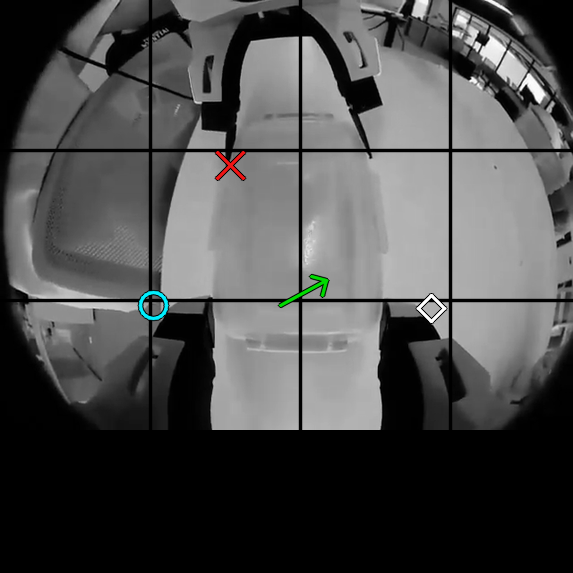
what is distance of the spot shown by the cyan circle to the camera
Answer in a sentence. The camera is separated from the spot shown by the cyan circle by 16.4 cm.
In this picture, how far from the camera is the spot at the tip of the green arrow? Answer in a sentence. The picture puts the spot at the tip of the green arrow at a depth of 15.3 cm.
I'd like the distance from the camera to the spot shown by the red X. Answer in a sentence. From where the picture was taken, the spot shown by the red X is about 16.3 cm away.
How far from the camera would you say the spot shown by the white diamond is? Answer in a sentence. The camera sees the spot shown by the white diamond at a depth of 15.4 cm.
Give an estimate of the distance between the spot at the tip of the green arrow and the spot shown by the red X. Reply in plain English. Straight-line distance, the spot at the tip of the green arrow to the spot shown by the red X: 13.3 cm.
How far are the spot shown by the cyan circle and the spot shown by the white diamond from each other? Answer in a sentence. The distance from the spot shown by the cyan circle to the spot shown by the white diamond is 32.2 cm.
